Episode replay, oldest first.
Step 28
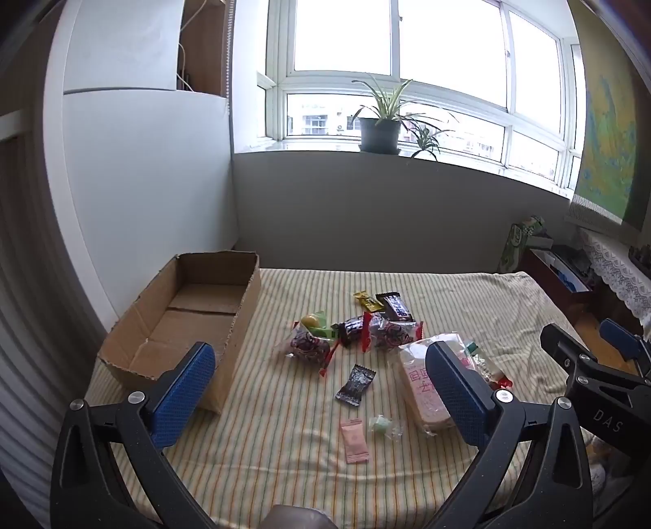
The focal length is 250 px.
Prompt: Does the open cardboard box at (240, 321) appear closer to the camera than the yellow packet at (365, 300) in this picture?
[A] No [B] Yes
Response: B

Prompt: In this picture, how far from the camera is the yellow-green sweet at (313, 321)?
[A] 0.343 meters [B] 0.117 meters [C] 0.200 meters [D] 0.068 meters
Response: A

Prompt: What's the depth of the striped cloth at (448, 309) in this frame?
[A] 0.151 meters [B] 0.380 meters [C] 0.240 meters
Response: B

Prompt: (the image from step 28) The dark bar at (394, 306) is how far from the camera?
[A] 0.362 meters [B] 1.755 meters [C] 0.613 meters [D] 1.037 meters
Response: A

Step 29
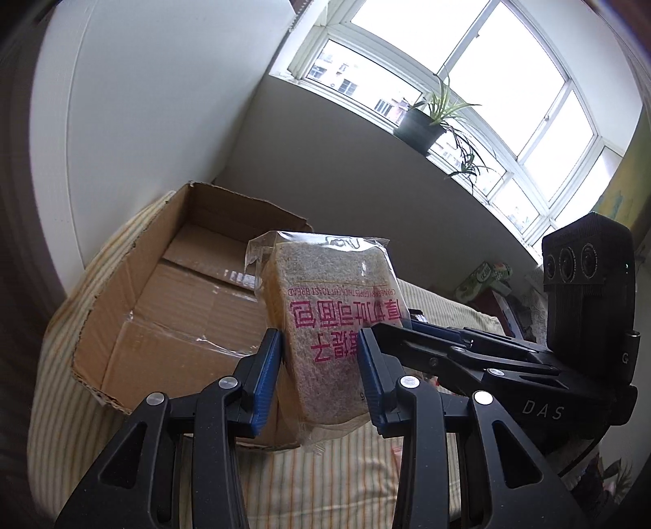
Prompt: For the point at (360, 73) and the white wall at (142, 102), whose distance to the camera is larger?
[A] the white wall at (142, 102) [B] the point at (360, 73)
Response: B

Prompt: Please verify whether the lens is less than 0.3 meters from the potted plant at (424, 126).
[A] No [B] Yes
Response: A

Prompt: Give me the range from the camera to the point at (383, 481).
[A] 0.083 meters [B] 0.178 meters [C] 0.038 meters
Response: B

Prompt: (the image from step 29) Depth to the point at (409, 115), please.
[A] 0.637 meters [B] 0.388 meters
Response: A

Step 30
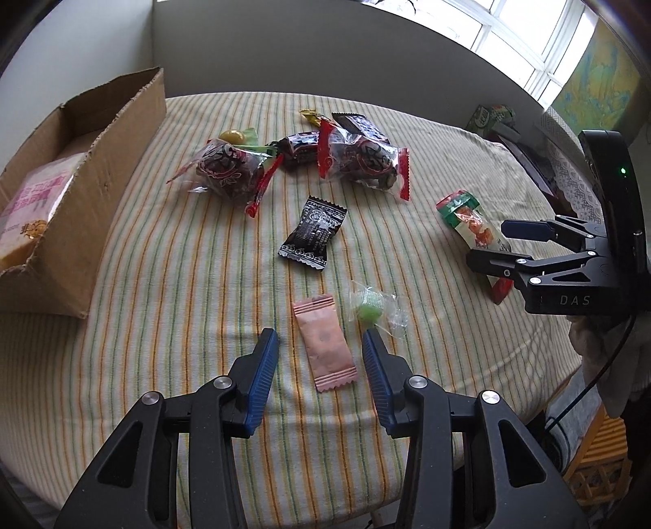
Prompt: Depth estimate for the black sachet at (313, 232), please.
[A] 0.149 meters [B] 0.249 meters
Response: A

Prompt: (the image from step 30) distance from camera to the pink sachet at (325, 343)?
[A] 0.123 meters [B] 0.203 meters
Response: A

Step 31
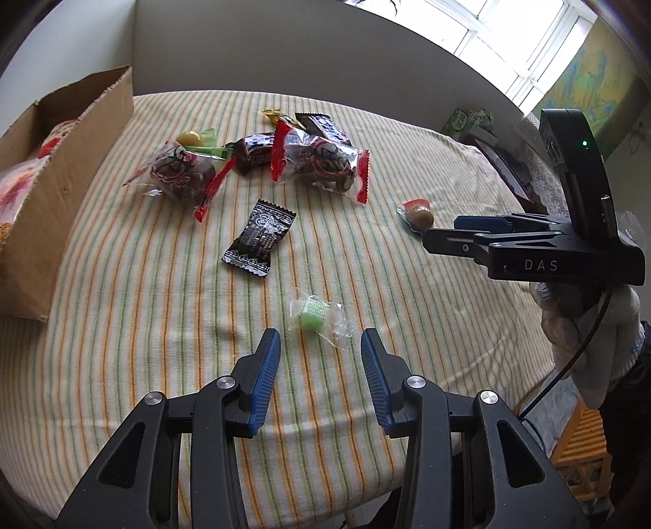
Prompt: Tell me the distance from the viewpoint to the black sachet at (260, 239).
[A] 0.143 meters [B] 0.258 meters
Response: A

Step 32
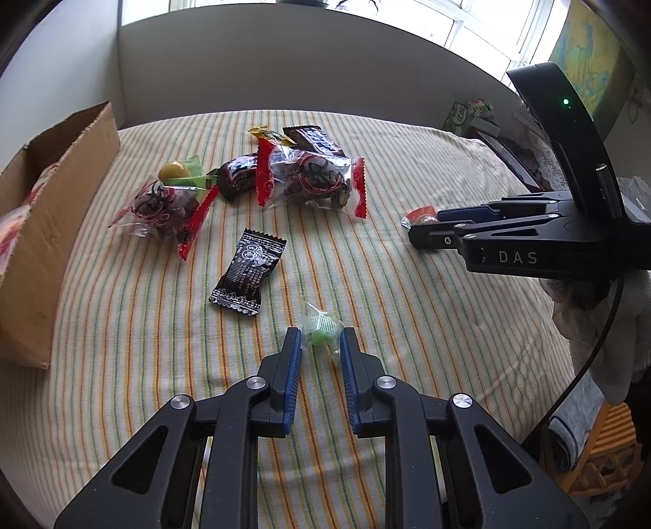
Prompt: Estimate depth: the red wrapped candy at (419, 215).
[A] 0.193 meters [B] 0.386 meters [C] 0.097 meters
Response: A

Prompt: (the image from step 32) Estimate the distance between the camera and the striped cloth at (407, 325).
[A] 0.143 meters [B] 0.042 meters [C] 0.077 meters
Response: A

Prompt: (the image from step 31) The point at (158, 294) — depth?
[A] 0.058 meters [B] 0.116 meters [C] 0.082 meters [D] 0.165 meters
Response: B

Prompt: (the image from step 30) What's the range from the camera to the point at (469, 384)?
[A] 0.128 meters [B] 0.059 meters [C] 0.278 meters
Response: A

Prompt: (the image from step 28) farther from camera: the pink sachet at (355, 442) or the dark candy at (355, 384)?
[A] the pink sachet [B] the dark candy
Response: B

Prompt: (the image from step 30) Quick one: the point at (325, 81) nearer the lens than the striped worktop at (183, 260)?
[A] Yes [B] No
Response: B

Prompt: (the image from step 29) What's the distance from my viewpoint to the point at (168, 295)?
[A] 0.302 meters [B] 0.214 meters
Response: B

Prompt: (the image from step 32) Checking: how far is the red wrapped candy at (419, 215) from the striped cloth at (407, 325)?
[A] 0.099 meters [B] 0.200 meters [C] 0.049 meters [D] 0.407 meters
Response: A

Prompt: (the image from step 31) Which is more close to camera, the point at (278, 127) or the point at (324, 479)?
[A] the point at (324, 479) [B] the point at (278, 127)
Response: A

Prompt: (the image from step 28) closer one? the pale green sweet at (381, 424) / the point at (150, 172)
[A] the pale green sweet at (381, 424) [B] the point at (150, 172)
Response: A

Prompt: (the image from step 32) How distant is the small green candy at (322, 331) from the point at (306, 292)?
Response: 0.030 meters

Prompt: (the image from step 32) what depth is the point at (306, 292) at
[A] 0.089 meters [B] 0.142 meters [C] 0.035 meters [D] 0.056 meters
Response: B

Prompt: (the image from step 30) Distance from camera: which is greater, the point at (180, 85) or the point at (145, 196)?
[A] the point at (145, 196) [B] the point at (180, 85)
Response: B

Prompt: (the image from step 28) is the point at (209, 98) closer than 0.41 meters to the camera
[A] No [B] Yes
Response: A

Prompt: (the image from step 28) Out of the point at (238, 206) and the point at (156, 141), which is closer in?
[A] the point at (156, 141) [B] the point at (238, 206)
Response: A

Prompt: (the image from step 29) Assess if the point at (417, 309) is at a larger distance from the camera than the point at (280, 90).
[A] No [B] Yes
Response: A

